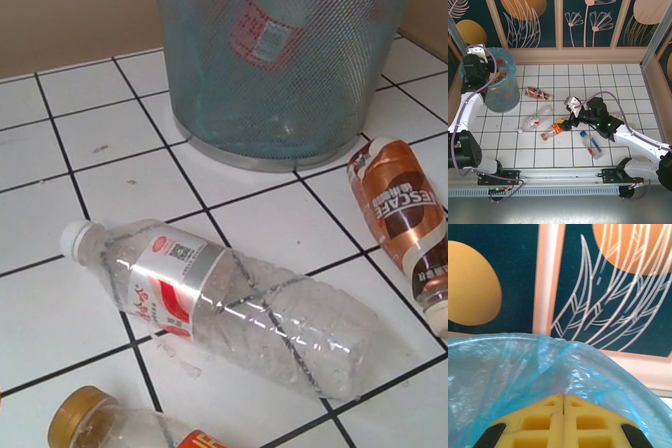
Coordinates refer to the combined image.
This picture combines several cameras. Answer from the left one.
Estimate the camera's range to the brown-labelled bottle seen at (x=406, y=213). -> 35.8 cm
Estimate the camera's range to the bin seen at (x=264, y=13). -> 34.1 cm
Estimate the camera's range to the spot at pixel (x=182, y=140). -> 49.5 cm
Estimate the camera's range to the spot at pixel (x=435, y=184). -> 45.7 cm
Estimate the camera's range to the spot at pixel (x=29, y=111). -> 52.3 cm
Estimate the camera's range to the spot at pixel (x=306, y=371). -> 30.4 cm
